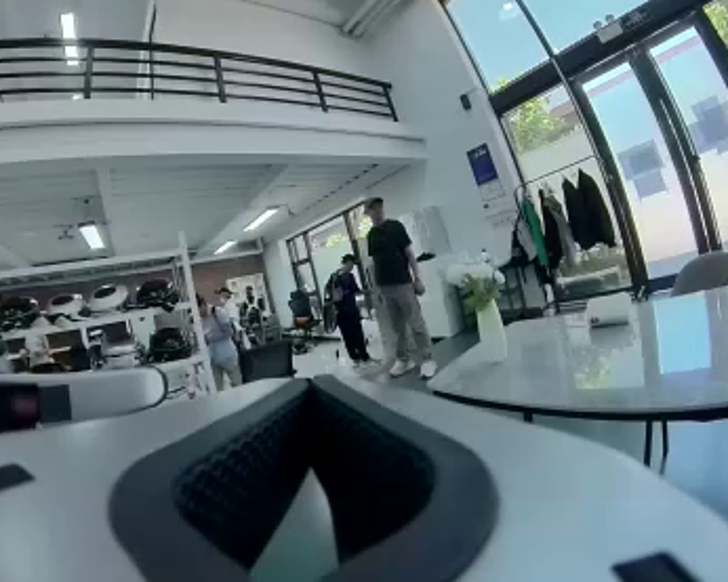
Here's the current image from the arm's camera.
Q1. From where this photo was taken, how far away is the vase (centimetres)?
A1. approx. 98 cm

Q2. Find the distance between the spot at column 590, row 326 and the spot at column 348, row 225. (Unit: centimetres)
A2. approx. 518 cm

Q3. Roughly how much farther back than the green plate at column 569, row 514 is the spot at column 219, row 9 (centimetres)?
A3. The camera can't see the green plate from here.

